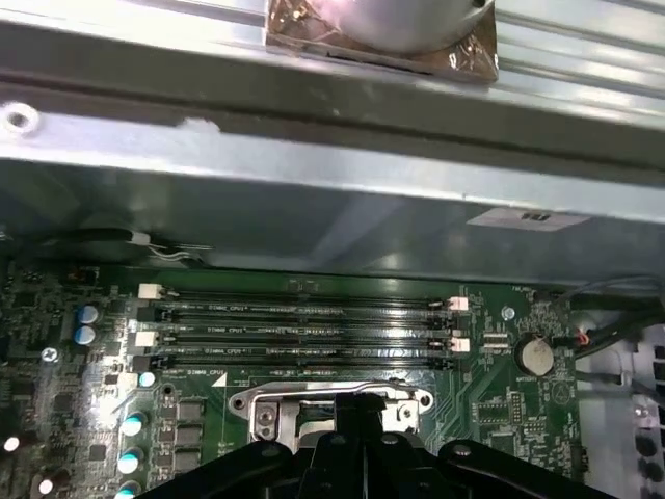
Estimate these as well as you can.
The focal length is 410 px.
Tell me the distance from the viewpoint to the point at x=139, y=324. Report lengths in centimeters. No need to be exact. 18 centimeters
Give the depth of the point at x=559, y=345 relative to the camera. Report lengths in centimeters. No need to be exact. 23 centimeters
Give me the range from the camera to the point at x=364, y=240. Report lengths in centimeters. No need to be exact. 15 centimeters
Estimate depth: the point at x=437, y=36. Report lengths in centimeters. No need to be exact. 26 centimeters
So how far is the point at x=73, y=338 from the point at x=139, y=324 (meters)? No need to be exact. 0.03 meters
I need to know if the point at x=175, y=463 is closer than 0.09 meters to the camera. no
